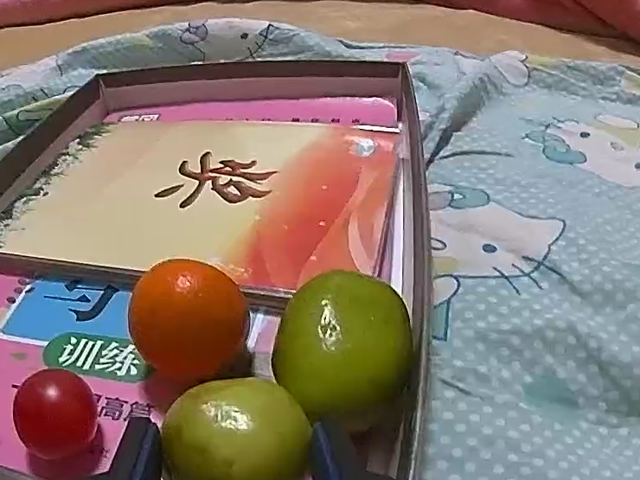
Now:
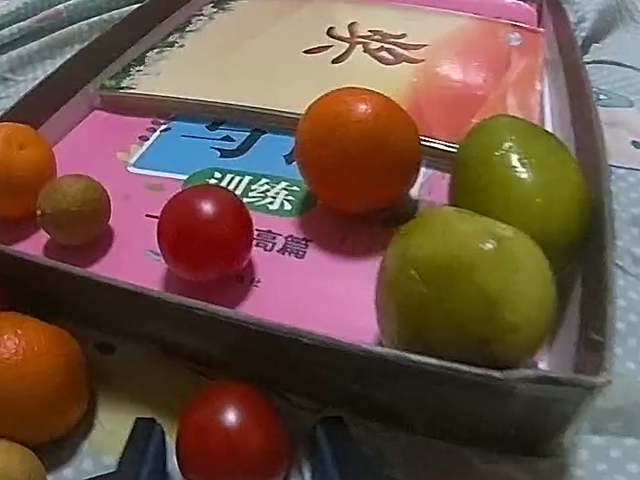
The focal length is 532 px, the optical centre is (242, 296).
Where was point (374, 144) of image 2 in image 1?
[196, 318]
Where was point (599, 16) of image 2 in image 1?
[461, 103]
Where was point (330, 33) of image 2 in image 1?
[183, 169]
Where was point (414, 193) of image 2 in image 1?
[251, 346]
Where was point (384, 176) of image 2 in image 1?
[209, 345]
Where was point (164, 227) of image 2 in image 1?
[18, 412]
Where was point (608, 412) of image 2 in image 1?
out of view
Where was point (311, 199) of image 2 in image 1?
[151, 366]
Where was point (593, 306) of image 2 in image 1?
[404, 462]
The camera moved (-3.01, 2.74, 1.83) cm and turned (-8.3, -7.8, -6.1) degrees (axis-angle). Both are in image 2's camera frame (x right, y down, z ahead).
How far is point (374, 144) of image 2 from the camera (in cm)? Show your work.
In image 1: (196, 318)
Lens distortion: too large to triangulate
Depth by eye ≈ 14.8 cm
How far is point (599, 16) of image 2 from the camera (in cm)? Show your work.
In image 1: (461, 103)
Lens distortion: too large to triangulate
Depth by eye ≈ 24.6 cm
